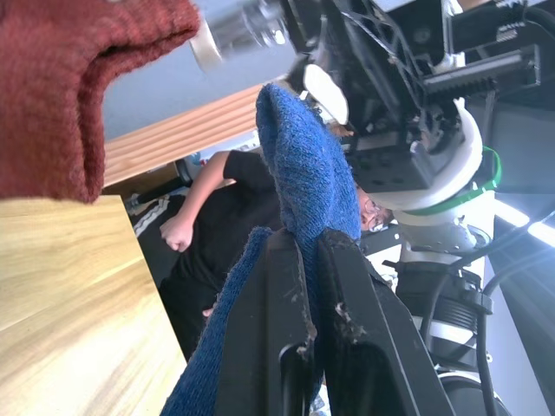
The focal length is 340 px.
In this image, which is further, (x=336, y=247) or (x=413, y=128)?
(x=413, y=128)

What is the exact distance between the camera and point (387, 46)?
4.61 inches

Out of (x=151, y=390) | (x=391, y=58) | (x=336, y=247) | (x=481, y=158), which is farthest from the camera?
(x=151, y=390)

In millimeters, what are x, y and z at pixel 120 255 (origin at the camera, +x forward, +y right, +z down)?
(405, -186, 59)

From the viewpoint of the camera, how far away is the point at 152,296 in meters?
0.447

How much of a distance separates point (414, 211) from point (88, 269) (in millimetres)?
305

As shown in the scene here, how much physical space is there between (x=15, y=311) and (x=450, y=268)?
0.302 meters

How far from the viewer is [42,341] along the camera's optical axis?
25.0 centimetres

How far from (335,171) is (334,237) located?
0.023 meters

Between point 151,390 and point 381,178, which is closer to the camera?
point 381,178

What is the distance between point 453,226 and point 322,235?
15.1 centimetres

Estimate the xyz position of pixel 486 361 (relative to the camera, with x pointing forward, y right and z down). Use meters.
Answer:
(0.201, 0.127, 0.094)

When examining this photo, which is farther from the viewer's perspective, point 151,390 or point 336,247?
point 151,390

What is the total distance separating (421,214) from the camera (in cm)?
20.1

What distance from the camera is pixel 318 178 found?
0.301ft

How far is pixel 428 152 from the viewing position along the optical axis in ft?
0.502

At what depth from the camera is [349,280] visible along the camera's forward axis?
0.225 feet

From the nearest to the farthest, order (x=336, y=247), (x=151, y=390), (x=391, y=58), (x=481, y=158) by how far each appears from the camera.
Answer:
1. (x=336, y=247)
2. (x=391, y=58)
3. (x=481, y=158)
4. (x=151, y=390)

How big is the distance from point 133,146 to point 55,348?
20.2 cm

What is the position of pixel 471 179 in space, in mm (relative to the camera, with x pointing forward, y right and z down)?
(176, 102, -14)

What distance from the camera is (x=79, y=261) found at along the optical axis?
0.324m

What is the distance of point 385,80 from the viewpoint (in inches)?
4.93
